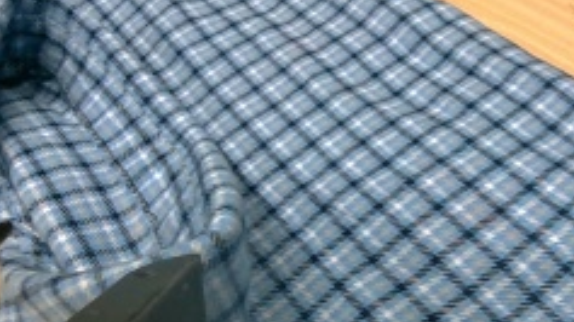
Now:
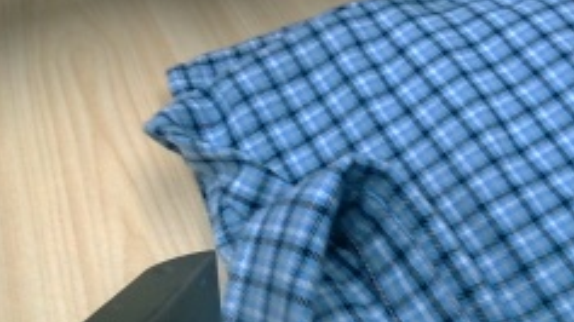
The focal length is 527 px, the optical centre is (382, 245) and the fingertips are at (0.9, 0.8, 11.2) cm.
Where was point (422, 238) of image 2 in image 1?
[93, 46]
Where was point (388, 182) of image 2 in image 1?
[61, 8]
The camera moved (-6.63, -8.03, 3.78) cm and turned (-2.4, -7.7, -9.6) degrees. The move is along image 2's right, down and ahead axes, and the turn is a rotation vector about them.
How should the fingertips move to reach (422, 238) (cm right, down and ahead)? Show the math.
Same point in image 1: (93, 46)
Lens distortion: small
With the camera's turn undone = (93, 46) rotated by (2.4, 7.7, 9.6) degrees = (211, -6)
Shift in y = -6 - 238 = -244 px
Pixels from centre = -6 - 245 = -251 px
Depth = (focal length × move down - pixels from centre × move ahead) / shift = (527 × (-8.03) - (-251) × 3.78) / (-244) = (-4231.81 - (-948.78)) / (-244) = -3283.03 / (-244) = 13.5 cm
Right of the camera = (x - centre x) × depth / focal length = (422 - 382) × 13.5 / 527 = 1.0 cm
Down from the camera = (y - centre y) × depth / focal length = (238 - 245) × 13.5 / 527 = -0.2 cm
From the fingertips = (right, down, depth) - fingertips = (1.0, -0.2, 13.5) - (0.9, 0.8, 11.2) = (0.1, -1.0, 2.3) cm
Would closing now pinch that exact spot? no
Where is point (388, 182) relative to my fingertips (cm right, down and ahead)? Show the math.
Same point in image 1: (61, 8)
Lens distortion: small
With the camera's turn undone = (61, 8) rotated by (2.4, 7.7, 9.6) degrees = (188, -46)
Shift in y = -46 - 182 = -228 px
Pixels from centre = -46 - 245 = -291 px
Depth = (focal length × move down - pixels from centre × move ahead) / shift = (527 × (-8.03) - (-291) × 3.78) / (-228) = (-4231.81 - (-1099.98)) / (-228) = -3131.83 / (-228) = 13.7 cm
Right of the camera = (x - centre x) × depth / focal length = (388 - 382) × 13.7 / 527 = 0.2 cm
Down from the camera = (y - centre y) × depth / focal length = (182 - 245) × 13.7 / 527 = -1.6 cm
From the fingertips = (right, down, depth) - fingertips = (0.2, -1.6, 13.7) - (0.9, 0.8, 11.2) = (-0.7, -2.4, 2.5) cm
Would closing now pinch that exact spot? no
